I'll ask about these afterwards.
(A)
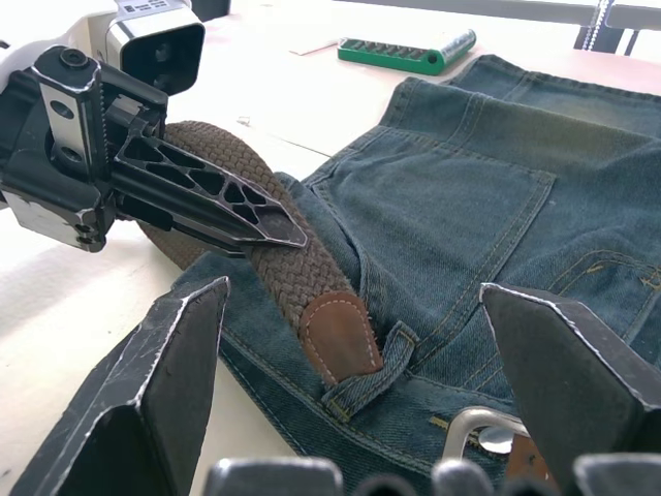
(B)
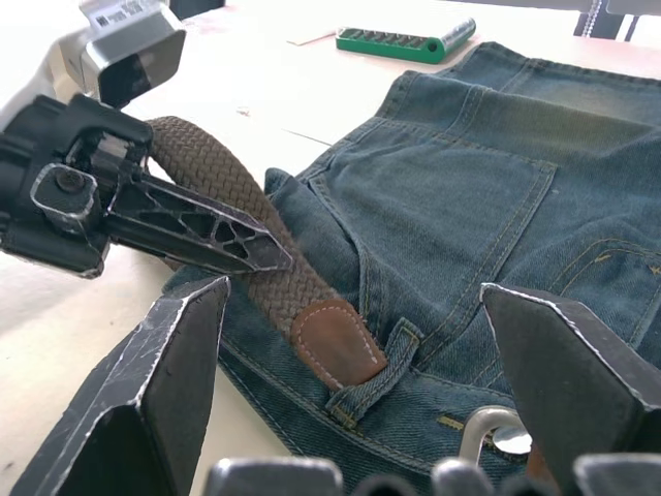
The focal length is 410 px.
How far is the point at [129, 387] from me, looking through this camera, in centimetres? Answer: 6.0
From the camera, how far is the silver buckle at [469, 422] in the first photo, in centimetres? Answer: 14.2
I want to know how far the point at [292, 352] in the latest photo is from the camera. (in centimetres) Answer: 17.5
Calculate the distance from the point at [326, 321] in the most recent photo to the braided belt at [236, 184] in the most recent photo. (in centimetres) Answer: 7.1
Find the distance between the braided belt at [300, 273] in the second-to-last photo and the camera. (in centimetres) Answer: 15.6
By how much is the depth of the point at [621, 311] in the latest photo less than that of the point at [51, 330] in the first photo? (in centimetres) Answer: 3.3
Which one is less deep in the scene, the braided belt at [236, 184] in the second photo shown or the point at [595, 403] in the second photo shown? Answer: point at [595, 403] in the second photo shown
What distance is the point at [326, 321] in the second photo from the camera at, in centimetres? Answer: 16.4
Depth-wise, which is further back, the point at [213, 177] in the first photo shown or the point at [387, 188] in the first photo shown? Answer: point at [387, 188] in the first photo shown
